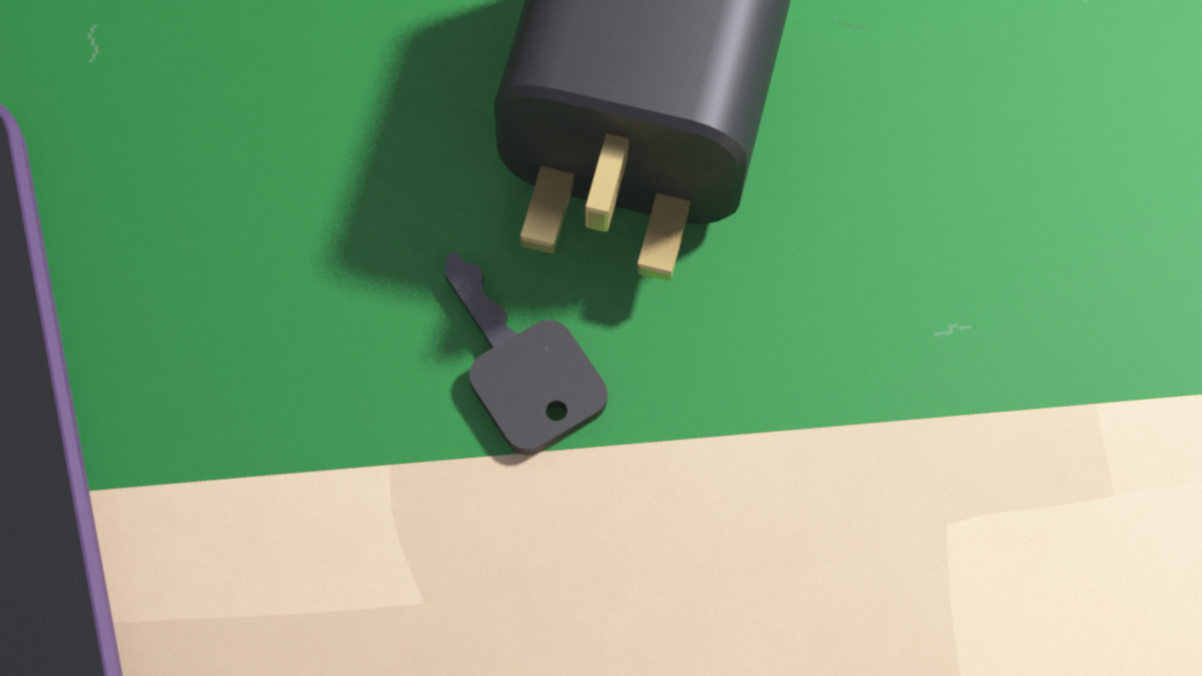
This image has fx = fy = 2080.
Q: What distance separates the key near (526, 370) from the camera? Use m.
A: approx. 0.379 metres
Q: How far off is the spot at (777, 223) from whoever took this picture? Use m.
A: approx. 0.395 metres
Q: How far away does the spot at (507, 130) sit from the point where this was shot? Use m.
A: approx. 0.376 metres
